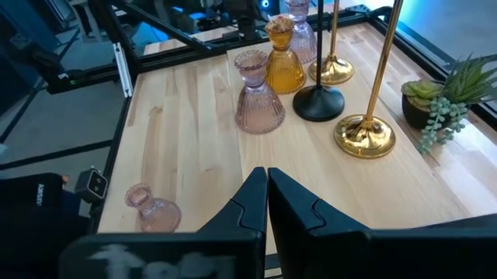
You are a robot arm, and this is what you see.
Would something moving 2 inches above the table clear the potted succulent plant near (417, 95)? nope
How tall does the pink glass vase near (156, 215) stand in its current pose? It's 3.5 inches tall.
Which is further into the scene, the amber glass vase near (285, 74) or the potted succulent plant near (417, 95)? It would be the potted succulent plant.
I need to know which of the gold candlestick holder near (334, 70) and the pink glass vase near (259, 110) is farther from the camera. The gold candlestick holder is further.
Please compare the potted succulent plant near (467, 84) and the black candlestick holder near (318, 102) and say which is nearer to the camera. The black candlestick holder is nearer.
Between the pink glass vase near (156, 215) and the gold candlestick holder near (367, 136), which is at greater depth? My answer is the pink glass vase.
